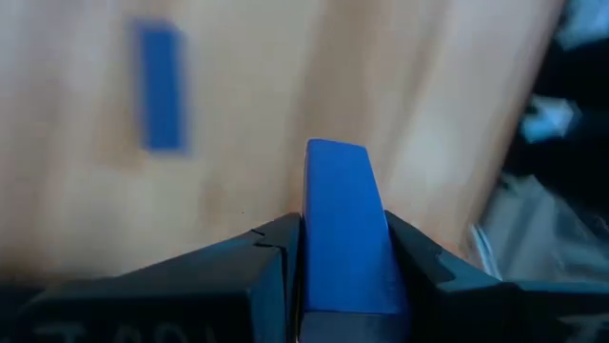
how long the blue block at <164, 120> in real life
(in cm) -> 8
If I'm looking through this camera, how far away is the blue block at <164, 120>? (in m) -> 0.20
